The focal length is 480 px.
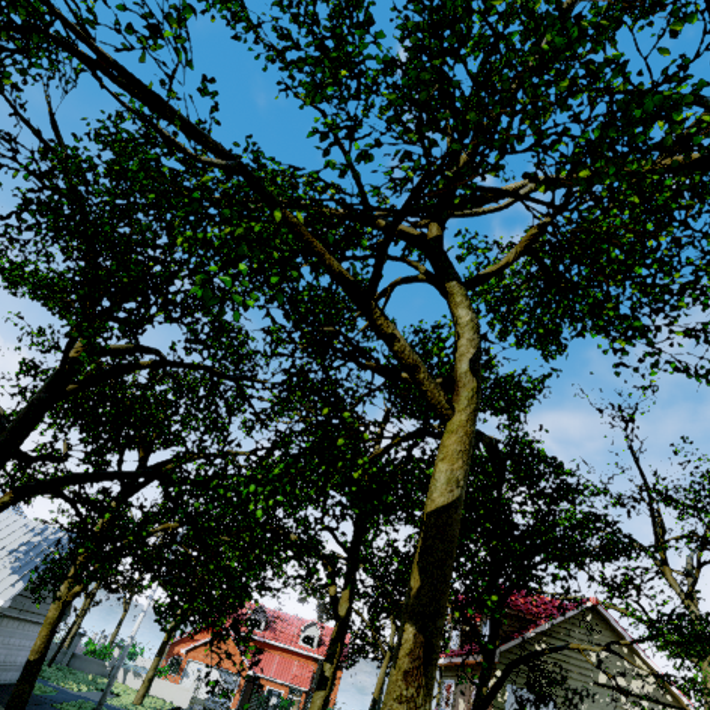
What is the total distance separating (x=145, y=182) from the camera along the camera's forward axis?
994 centimetres

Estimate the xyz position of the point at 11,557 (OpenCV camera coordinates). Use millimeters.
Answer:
(-14866, 8779, 21371)

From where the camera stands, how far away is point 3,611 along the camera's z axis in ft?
64.6

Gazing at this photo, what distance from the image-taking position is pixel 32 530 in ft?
76.7

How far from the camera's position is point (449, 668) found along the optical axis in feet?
81.8

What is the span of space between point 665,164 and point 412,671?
37.2 ft

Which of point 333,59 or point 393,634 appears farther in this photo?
point 393,634

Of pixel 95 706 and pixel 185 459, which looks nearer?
pixel 185 459

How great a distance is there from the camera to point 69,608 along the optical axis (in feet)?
80.7

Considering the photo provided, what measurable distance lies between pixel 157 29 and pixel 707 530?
4816cm

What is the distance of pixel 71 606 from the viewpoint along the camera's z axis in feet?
80.7

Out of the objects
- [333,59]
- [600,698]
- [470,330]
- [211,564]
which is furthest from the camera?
[600,698]

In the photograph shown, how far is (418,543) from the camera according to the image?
7.27m

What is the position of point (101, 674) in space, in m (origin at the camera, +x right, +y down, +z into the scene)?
(-19.41, 24.59, 37.62)

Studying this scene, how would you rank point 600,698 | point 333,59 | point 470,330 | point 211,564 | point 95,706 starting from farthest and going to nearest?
point 95,706, point 600,698, point 211,564, point 333,59, point 470,330

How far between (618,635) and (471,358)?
18.8m

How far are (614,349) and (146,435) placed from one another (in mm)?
18221

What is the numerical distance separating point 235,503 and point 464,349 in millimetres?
6298

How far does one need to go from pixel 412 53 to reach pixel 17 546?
25.5m

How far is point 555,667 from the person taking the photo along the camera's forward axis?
63.9ft

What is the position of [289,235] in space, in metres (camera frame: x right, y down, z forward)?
(-1.46, -2.71, 10.98)

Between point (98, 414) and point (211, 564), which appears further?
point (98, 414)

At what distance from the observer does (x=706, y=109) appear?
15155mm
